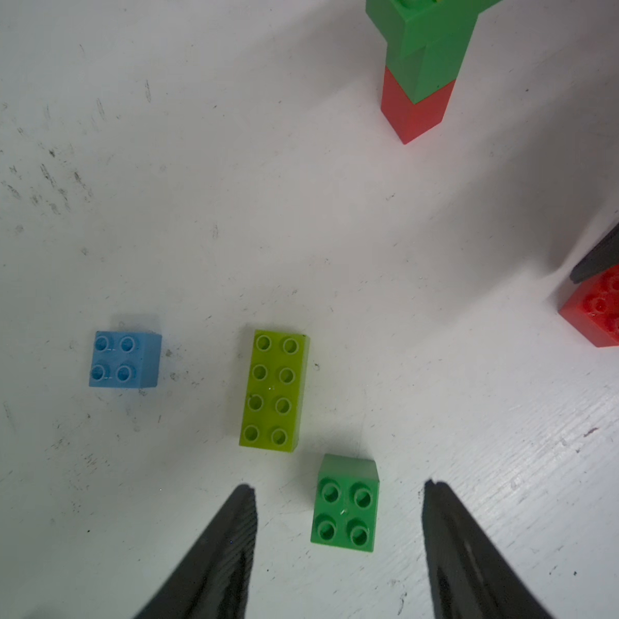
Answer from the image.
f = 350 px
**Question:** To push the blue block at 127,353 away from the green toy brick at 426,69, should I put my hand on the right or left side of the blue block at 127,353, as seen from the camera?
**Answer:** right

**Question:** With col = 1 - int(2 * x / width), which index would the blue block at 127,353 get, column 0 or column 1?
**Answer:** column 1

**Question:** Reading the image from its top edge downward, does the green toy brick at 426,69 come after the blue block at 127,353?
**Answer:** no

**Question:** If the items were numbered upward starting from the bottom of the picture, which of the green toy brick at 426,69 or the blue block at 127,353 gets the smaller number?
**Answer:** the blue block

